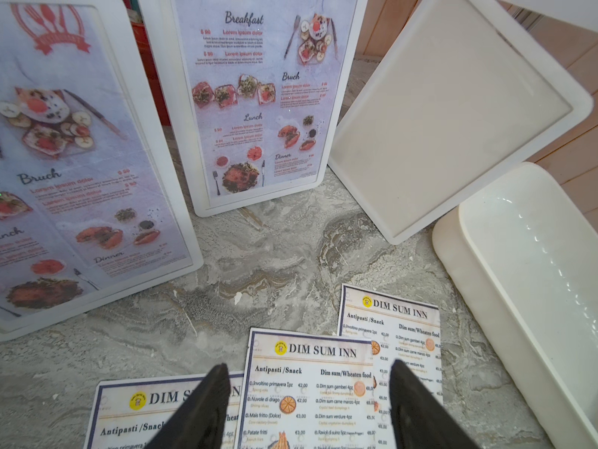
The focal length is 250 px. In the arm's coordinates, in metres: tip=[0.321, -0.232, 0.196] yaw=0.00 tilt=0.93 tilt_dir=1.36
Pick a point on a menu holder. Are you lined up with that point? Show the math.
Menu holder: pixel (253, 63)
Spot straight below the gripper: (258, 361)
Error right in the image ~ -0.036 m
Error up in the image ~ 0.199 m
Image right, in the arm's axes = (cos(yaw), sin(yaw)) = (cos(0.00), sin(0.00)) = (1.000, 0.000)
Image up, in the arm's axes = (-sin(yaw), cos(yaw)) = (0.000, 1.000)
Move = error right * image right + error up * image up = -0.036 * (1.000, 0.000) + 0.199 * (0.000, 1.000) = (-0.036, 0.199) m
Goal = tip + move = (0.321, -0.232) + (-0.036, 0.199) = (0.285, -0.033) m
Distance to move = sqrt((-0.036)**2 + 0.199**2) = 0.202 m
Lined up (within 0.02 m)? 0.202 >= 0.02, so no
